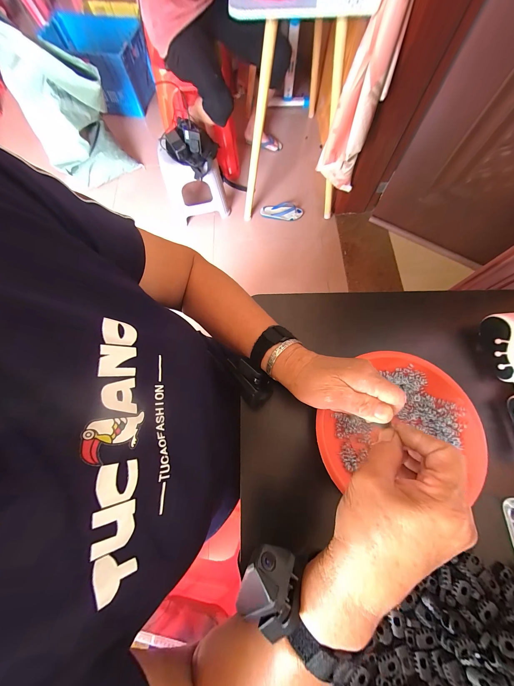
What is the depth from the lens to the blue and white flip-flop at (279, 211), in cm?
140.5
